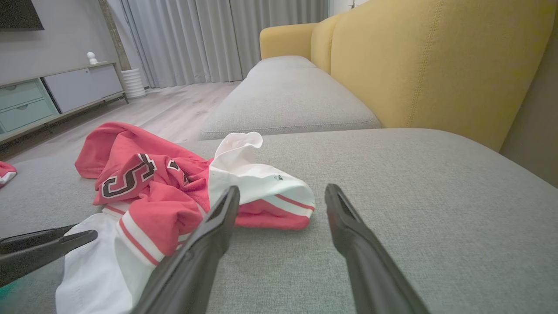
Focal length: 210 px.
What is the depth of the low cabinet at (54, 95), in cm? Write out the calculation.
Real span ≈ 37.8 cm
Opposite edges: (47, 74), (62, 117)
Span in the image = √((62 − 47)² + (117 − 74)²) = 46 px
Depth = focal length × real span ÷ span in the image = 210 × 37.8 ÷ 46 = 172.6 cm
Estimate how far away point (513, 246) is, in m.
0.187
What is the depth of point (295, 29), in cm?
249.6
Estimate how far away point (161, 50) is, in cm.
341.4
